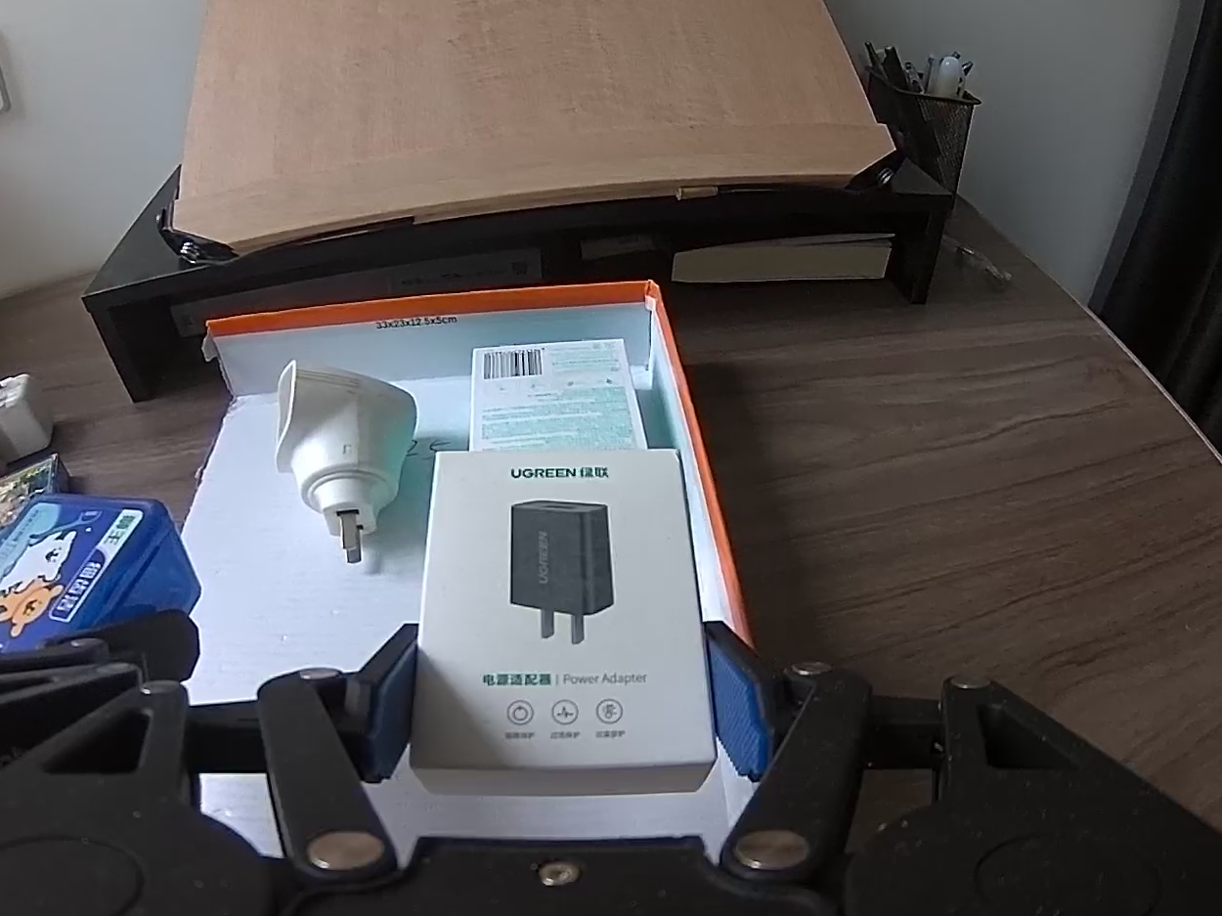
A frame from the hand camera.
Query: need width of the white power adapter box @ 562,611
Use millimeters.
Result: Around 50 millimeters, I'd say.
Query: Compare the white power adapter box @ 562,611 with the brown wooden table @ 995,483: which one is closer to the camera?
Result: Pretty sure it's the white power adapter box.
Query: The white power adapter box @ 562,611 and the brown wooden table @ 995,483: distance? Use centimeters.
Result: About 26.4 centimeters apart.
